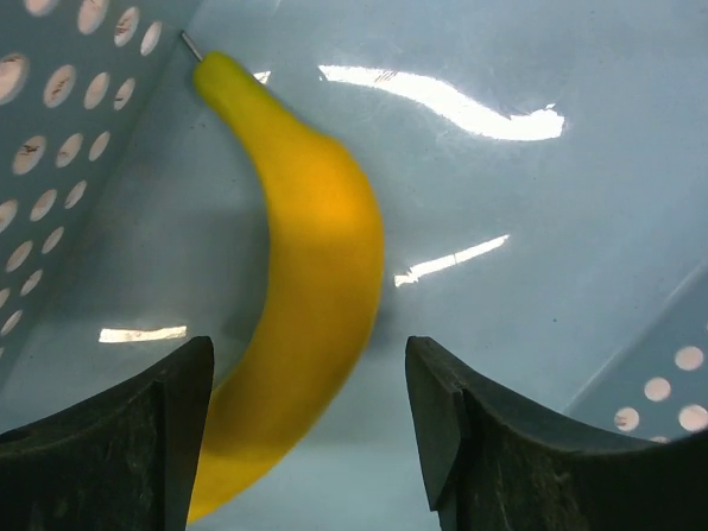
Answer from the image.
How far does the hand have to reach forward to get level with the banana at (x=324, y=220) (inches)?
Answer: 0.6 in
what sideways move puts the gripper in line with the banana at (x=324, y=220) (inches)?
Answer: Right by 0.2 in
